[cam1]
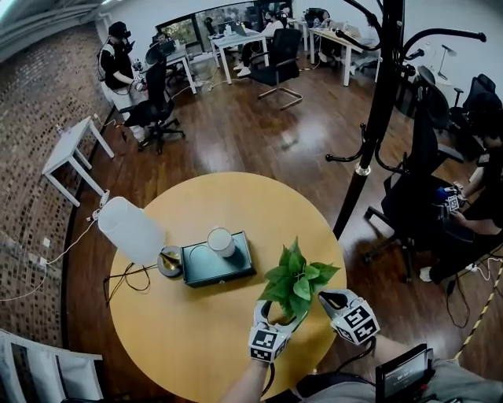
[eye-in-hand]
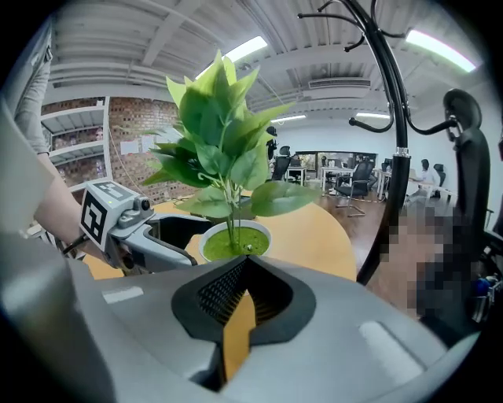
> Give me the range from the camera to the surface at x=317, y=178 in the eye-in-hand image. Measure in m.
around 5.00 meters
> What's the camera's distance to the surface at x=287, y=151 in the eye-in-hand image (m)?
around 2.15 meters
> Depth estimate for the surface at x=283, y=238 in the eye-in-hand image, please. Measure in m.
around 0.32 meters
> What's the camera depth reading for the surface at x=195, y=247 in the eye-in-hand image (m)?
around 0.31 meters
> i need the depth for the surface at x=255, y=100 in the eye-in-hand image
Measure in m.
around 3.26 meters
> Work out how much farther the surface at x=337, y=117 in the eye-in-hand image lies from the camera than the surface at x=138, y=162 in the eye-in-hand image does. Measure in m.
around 1.84 meters
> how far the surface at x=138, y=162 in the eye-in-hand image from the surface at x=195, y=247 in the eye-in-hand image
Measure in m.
around 2.31 meters
